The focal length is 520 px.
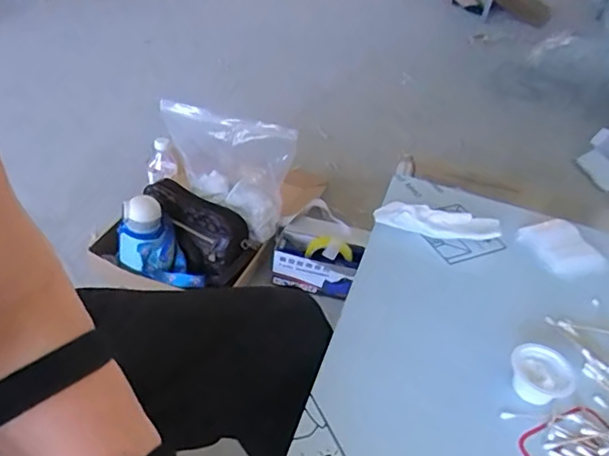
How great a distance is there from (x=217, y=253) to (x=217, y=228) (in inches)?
2.07

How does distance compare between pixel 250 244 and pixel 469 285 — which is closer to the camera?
pixel 469 285

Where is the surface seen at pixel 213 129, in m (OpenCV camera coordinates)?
(-0.183, -0.198, 1.040)

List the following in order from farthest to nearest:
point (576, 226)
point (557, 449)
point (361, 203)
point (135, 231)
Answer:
point (361, 203)
point (135, 231)
point (576, 226)
point (557, 449)

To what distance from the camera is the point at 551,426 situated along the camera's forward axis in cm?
43.7

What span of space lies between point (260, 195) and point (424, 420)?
2.475ft

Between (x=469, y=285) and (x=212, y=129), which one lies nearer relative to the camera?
(x=469, y=285)

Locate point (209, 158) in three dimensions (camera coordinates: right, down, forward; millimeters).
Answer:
(-221, -161, 1206)

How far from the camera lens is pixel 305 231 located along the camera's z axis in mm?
1187

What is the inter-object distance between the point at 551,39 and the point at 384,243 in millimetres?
2319

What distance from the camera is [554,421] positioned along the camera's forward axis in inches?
17.41

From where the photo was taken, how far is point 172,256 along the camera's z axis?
106.7cm

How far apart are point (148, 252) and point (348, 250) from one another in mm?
411

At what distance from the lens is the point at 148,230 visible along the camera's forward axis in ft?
3.335

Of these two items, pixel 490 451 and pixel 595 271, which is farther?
pixel 595 271

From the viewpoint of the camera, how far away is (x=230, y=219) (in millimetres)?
1065

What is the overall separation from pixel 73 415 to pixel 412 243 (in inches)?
16.94

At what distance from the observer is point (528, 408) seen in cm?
45.1

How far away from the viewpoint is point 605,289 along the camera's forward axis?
1.889ft

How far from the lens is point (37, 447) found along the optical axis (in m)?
0.269

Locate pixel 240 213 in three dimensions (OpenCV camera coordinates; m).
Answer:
(-0.137, -0.032, 1.114)

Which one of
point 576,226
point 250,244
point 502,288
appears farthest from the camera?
point 250,244

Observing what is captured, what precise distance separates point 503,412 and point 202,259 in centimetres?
75.1
